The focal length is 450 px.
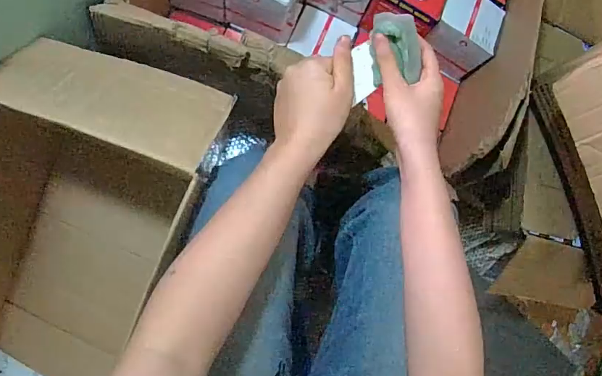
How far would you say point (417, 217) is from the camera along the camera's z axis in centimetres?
39.6

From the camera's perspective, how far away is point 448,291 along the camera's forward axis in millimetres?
368

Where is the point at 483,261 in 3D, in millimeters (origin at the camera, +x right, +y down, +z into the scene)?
(479, 167, 1076)

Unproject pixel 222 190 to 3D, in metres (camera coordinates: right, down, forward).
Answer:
(-0.077, 0.002, 0.437)

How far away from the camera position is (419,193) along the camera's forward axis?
398 millimetres

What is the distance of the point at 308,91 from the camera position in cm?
41.3

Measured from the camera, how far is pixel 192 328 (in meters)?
0.30

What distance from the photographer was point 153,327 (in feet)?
0.97

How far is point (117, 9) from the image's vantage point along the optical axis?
536mm

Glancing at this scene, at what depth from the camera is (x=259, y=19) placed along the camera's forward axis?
800mm

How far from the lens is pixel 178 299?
12.09 inches

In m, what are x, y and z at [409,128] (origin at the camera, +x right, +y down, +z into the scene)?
(0.105, -0.058, 0.417)
